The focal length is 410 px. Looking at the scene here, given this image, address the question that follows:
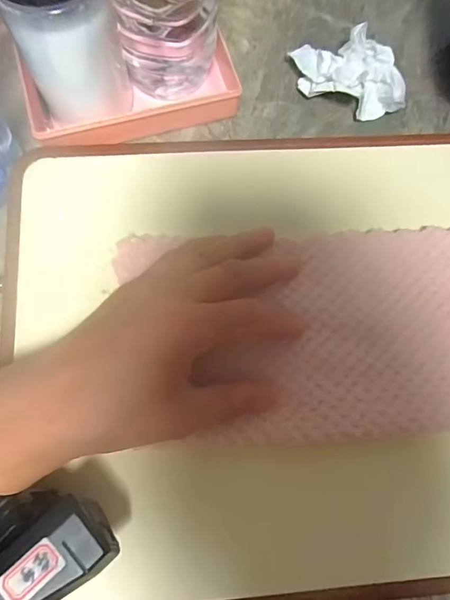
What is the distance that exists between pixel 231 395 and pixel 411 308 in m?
0.119

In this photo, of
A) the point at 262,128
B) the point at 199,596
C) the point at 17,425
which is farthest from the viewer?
the point at 262,128

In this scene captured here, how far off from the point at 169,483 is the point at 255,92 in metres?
0.268

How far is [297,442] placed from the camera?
212 mm

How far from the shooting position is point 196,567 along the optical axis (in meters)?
0.207

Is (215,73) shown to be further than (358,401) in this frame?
Yes

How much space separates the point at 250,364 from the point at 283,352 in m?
0.020

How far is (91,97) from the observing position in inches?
10.41

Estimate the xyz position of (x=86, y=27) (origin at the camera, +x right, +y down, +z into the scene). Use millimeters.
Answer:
(-76, -150, 224)

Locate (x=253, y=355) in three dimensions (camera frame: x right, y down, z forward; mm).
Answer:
(16, 30, 223)

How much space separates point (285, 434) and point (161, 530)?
8.0cm

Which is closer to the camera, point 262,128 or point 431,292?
point 431,292

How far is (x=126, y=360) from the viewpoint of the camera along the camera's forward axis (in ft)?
0.564

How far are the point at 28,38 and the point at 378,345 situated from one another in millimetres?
255

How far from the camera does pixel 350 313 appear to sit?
233mm

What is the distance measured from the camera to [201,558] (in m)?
0.208

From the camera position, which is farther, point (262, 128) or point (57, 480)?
point (262, 128)

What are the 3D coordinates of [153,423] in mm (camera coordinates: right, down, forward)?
(-31, 54, 179)

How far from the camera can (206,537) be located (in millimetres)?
210

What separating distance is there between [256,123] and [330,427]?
0.212m

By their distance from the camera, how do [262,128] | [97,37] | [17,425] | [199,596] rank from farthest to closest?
[262,128] → [97,37] → [199,596] → [17,425]

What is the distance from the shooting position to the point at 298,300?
0.233 meters

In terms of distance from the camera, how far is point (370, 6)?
32.4cm
